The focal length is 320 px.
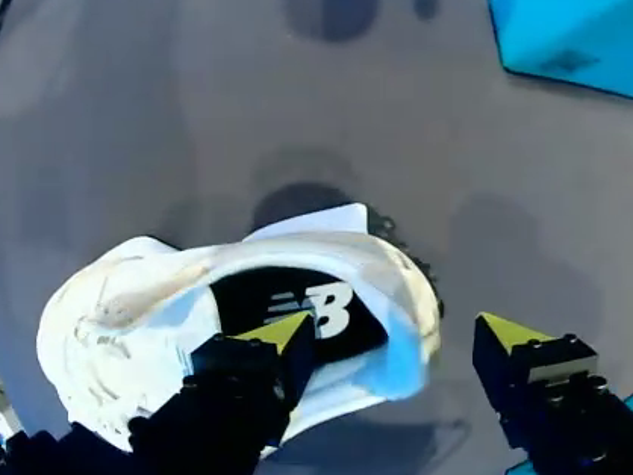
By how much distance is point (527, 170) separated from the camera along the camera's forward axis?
0.20m

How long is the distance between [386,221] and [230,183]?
107mm

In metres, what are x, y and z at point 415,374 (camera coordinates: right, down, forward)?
(0.031, 0.048, 0.100)

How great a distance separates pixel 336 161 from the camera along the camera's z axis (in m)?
0.20

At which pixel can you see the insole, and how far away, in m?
[338, 321], 0.167 m

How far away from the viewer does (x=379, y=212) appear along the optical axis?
0.679ft

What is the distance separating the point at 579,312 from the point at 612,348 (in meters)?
0.10

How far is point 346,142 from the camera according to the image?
20.2 cm

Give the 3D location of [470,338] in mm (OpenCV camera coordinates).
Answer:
(113, 81, 217)

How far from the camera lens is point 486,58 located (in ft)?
0.64

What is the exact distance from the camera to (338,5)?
0.19 meters

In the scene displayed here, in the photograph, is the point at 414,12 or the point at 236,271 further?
the point at 414,12

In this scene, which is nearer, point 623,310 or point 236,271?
point 236,271

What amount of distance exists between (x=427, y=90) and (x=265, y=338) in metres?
0.19

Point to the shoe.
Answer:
(120, 327)

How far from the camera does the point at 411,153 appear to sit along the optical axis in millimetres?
203

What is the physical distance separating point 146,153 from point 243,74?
0.09m

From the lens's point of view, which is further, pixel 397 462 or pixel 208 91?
pixel 397 462

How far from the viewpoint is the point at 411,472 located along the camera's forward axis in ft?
0.76
